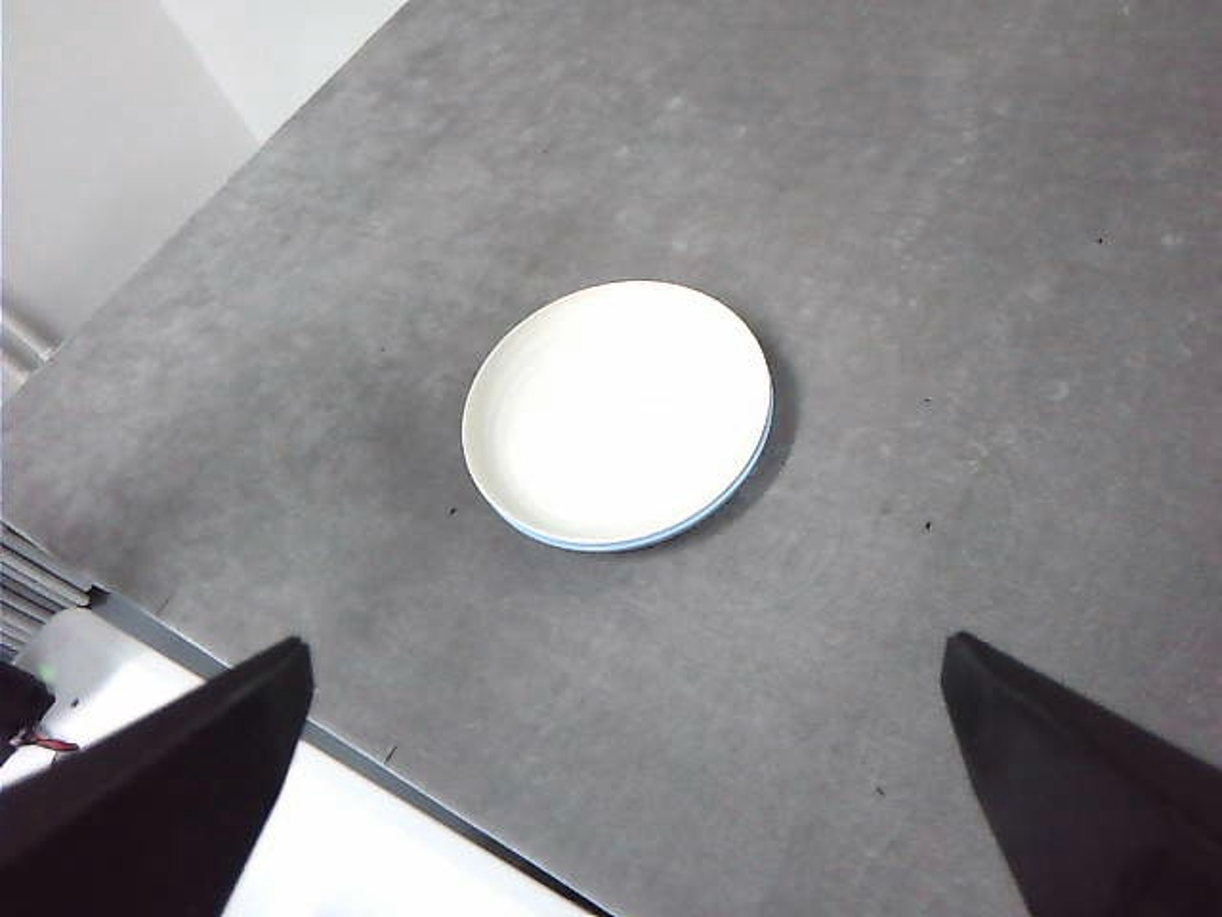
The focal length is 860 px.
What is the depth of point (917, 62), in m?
0.700
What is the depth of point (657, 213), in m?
0.685
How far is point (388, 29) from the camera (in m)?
0.957
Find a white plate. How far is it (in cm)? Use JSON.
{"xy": [615, 409], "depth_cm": 57.2}
